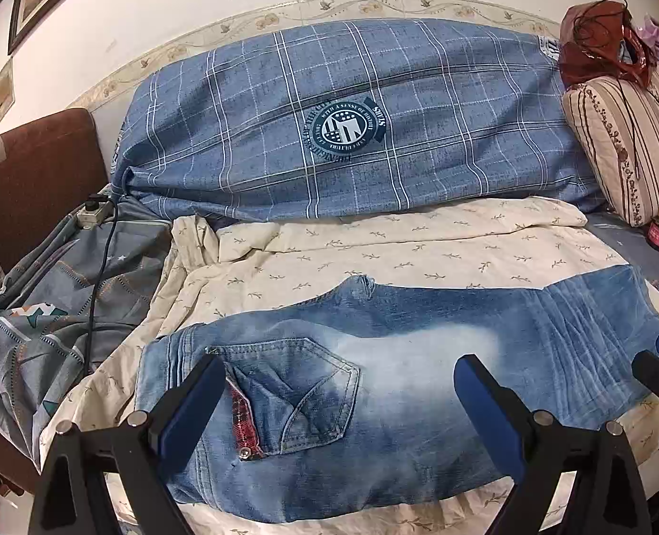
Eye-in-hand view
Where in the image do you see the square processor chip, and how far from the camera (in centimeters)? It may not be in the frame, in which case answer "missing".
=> missing
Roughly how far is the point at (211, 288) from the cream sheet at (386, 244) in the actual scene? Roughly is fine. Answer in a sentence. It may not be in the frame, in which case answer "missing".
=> My estimate is 28 centimeters.
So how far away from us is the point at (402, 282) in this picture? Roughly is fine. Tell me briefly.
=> 36 centimeters.
